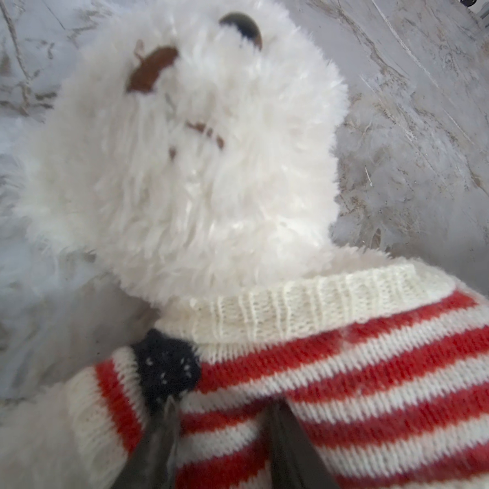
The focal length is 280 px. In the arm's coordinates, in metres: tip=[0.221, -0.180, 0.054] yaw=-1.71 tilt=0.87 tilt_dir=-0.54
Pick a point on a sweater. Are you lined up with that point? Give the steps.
Sweater: pixel (386, 373)
Spot straight below the gripper: (220, 417)
Offset right in the picture ≈ 0.037 m
Offset up in the picture ≈ 0.013 m
Picture right, in the arm's axes = (cos(yaw), sin(yaw)) = (cos(-1.71), sin(-1.71)) = (-0.139, -0.990)
Picture up, in the arm's axes = (-sin(yaw), cos(yaw)) = (0.990, -0.139)
Move = offset right × picture right + offset up × picture up = 0.037 × (-0.139, -0.990) + 0.013 × (0.990, -0.139) = (0.008, -0.038) m
Goal = tip + move = (0.221, -0.180) + (0.008, -0.038) = (0.229, -0.218) m
Distance to move = √(0.008² + (-0.038)²) = 0.039 m
Lined up (within 0.02 m)? 0.039 ≥ 0.02, so no
